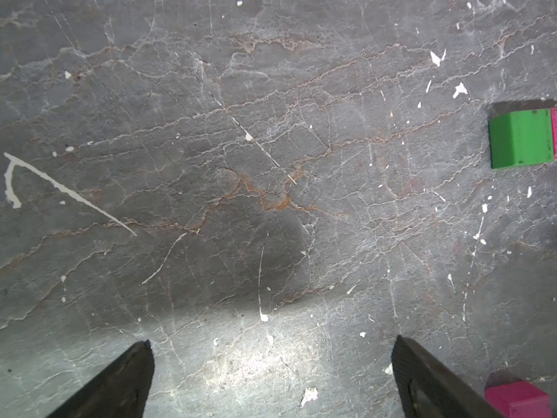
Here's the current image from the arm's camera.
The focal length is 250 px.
What's the left/right, up/down, in/out move that gets the jaws onto the green block at <520, 130> (m)? Answer in JSON. Use signs: + is left and up and forward. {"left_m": -0.148, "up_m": 0.063, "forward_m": 0.094}
Left or right of the claw is the short pink block at <520, 400>? Answer in JSON. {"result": "right"}
In the gripper frame, how far must I translate up or down so I'm aligned with the short pink block at <520, 400> (m)? Answer in JSON. Count up as positive. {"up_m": -0.073}
How far does the camera sit from the short pink block at <520, 400> (m)? Answer in JSON. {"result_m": 0.151}
